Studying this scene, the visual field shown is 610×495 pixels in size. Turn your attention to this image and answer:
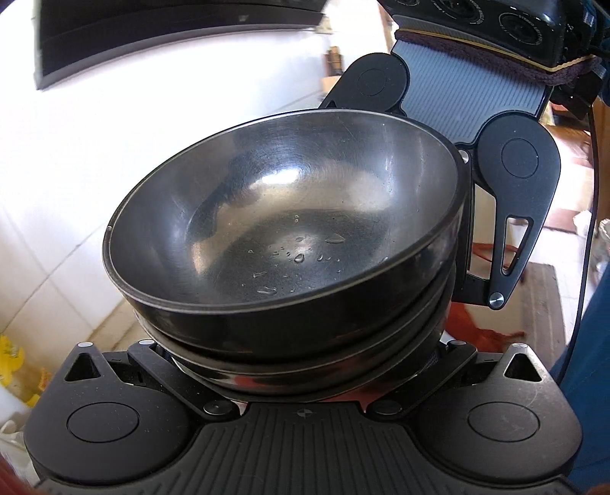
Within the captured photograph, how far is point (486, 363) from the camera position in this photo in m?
0.07

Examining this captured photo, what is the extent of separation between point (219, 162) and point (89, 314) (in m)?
0.46

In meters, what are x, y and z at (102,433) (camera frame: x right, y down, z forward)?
(-0.044, 0.038, 0.041)

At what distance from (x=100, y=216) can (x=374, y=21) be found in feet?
4.25

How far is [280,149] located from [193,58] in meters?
0.58

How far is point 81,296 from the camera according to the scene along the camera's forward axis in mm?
382

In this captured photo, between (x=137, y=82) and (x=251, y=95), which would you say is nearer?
(x=137, y=82)

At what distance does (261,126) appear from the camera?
5.25 inches

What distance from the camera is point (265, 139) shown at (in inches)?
5.25

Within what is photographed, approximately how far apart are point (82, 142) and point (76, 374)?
47.6 cm

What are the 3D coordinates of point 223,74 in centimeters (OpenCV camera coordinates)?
(-19.8, -44.9, 57.7)

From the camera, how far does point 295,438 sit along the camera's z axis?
0.05 meters

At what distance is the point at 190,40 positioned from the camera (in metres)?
0.47

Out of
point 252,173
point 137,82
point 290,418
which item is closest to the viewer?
point 290,418

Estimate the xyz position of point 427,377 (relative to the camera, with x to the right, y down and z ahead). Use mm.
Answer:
(34, 33, 70)

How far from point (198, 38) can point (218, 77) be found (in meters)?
0.12

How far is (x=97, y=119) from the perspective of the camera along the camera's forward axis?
357 mm

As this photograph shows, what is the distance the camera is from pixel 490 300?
113mm

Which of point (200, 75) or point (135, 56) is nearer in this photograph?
point (135, 56)

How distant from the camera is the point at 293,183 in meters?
0.14

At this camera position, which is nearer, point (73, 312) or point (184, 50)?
point (73, 312)

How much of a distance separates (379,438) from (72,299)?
1.720 feet

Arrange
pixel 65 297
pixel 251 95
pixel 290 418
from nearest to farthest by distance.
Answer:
pixel 290 418, pixel 65 297, pixel 251 95
